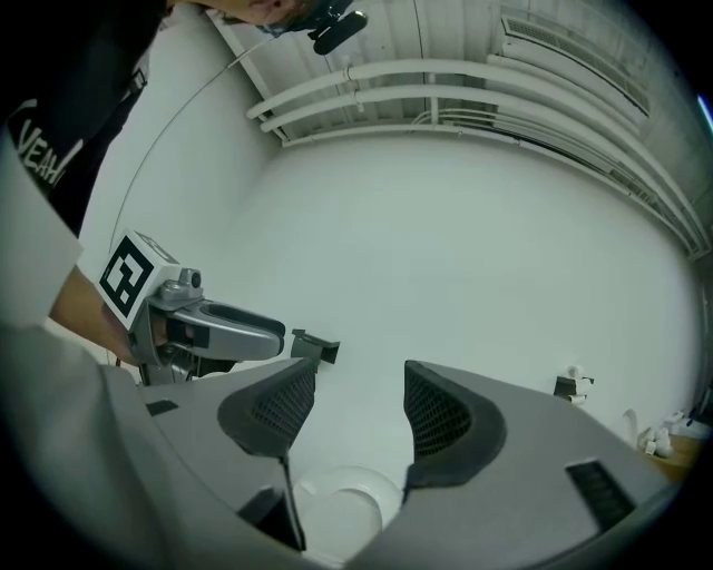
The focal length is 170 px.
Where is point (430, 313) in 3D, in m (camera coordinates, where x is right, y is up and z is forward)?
(0.305, -0.154, 0.666)

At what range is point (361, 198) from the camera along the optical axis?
996 mm

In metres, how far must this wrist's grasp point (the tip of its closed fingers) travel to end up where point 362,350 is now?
0.635

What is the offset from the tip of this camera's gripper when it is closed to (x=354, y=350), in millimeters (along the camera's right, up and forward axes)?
(-7, -265, 586)

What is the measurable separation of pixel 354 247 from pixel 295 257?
1.200 ft

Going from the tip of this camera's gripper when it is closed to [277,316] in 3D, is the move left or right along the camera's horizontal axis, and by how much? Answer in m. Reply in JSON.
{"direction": "left", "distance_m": 0.431}

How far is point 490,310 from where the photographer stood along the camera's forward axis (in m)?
0.598

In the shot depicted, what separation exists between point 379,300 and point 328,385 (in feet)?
1.477

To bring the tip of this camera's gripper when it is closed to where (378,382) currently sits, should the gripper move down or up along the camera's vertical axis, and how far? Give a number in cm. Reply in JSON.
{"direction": "down", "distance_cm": 38.0}

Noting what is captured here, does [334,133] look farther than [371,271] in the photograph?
Yes

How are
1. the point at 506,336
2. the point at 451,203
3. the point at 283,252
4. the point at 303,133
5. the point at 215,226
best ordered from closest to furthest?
the point at 506,336 < the point at 451,203 < the point at 283,252 < the point at 215,226 < the point at 303,133

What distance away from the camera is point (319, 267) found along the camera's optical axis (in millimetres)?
893

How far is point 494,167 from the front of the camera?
0.847m

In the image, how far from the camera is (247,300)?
95.7cm

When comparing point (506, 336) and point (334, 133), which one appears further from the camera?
point (334, 133)

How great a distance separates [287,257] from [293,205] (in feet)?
1.488

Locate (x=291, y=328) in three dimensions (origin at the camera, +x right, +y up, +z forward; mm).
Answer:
(-343, -268, 808)

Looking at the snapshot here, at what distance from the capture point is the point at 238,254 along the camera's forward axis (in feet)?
3.745

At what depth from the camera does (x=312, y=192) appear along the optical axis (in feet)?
3.788

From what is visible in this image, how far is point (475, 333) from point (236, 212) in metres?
2.043

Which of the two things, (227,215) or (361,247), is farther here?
(227,215)

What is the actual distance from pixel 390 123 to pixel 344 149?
20.60 inches

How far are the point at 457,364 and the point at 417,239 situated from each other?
59.2 centimetres

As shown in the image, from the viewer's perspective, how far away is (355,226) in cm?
92.7

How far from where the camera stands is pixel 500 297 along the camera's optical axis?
23.69 inches

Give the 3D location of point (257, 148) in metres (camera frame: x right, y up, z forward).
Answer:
(-1.043, 1.339, 1.342)

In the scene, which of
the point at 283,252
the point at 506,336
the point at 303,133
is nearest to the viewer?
the point at 506,336
